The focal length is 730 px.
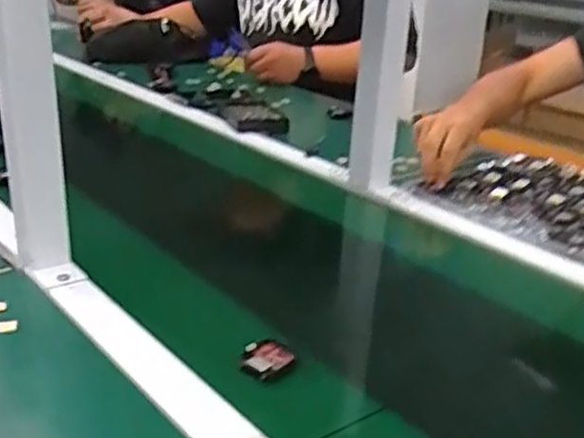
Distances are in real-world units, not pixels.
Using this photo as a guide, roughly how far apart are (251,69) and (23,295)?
41.07 inches

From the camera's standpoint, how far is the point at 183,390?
537mm

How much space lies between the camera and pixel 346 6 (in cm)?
162.1

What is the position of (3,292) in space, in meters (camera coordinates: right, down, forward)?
(-0.268, 0.068, 0.663)

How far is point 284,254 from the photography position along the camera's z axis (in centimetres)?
202.4

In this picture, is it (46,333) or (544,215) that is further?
(544,215)

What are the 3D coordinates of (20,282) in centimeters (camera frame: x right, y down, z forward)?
(-25.5, 6.0, 67.3)

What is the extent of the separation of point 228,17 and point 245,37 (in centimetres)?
17.7

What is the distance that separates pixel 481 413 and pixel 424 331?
190mm

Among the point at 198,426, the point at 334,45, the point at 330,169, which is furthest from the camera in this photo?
the point at 334,45

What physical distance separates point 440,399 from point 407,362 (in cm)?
9.4

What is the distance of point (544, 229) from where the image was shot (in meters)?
0.851

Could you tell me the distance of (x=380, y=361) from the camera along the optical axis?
43.58 inches

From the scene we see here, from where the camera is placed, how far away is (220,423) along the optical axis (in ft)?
1.637

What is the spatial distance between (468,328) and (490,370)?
0.093 meters

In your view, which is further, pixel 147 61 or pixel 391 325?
pixel 147 61

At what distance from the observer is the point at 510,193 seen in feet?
3.138

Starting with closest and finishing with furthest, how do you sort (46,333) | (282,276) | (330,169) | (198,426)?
(198,426), (46,333), (330,169), (282,276)

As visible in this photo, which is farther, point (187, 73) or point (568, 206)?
point (187, 73)

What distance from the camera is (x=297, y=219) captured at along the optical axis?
76.40 inches

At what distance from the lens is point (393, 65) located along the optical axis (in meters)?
0.918

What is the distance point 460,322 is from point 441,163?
0.848 ft

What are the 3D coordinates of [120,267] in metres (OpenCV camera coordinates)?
(-0.218, 0.062, 0.921)
